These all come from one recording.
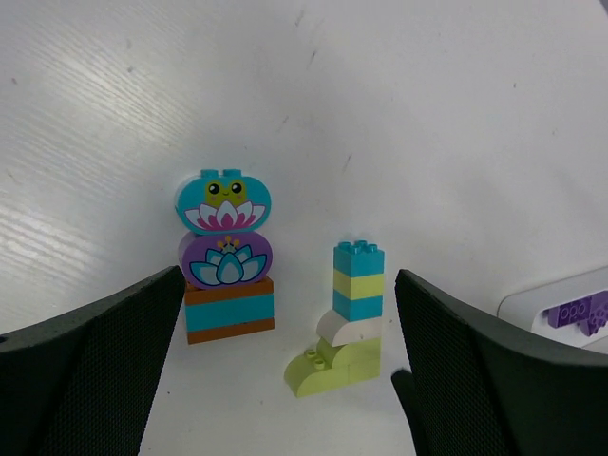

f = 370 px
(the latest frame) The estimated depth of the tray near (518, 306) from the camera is 40cm.
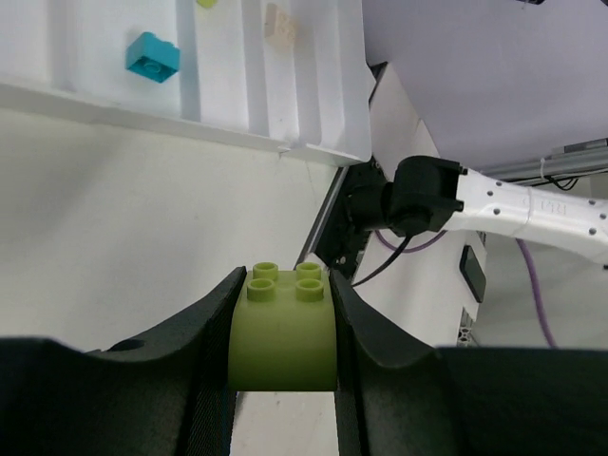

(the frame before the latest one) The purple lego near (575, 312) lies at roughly 44cm from the camera.
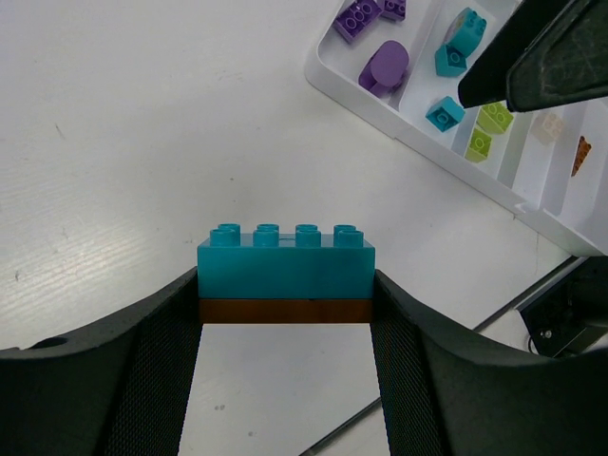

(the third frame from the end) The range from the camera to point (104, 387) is 9cm.
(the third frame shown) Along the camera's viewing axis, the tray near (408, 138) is 44cm out.
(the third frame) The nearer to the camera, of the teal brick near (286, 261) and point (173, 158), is the teal brick near (286, 261).
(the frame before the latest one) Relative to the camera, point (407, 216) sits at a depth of 43cm.
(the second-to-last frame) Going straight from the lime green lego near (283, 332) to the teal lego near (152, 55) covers 27cm.
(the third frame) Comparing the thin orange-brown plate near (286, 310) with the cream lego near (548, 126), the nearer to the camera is the thin orange-brown plate.
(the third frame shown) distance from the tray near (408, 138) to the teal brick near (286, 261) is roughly 35cm
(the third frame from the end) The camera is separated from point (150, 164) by 26cm.
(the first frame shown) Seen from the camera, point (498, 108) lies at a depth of 37cm.
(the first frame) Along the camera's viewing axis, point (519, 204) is 41cm out.
